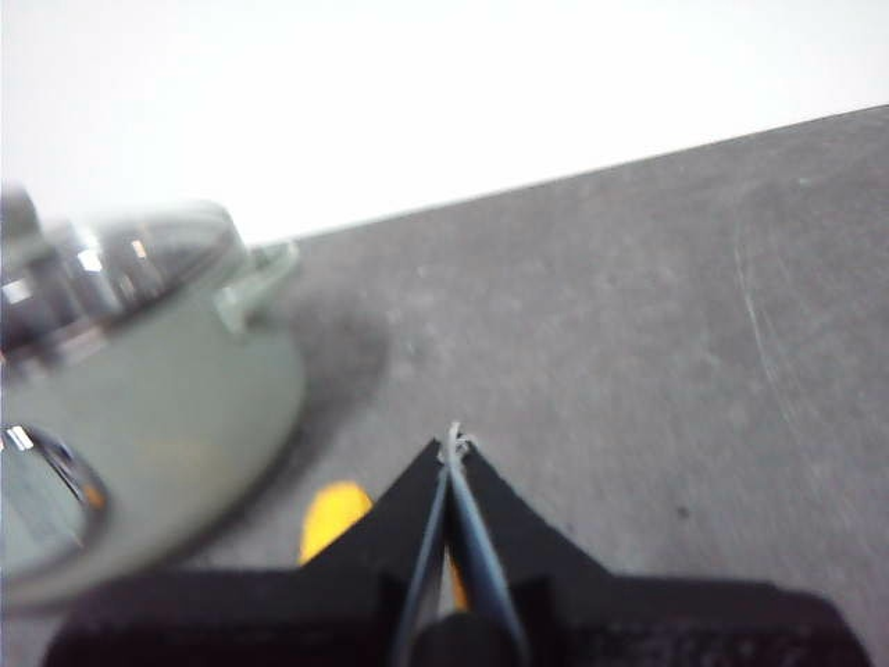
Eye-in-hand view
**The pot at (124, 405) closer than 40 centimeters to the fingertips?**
yep

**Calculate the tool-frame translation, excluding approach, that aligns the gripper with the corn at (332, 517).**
left by 6.0 centimeters and down by 12.3 centimeters

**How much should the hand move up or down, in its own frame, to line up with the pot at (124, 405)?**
down by 6.7 centimeters

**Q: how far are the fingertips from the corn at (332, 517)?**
approx. 20.2 centimeters

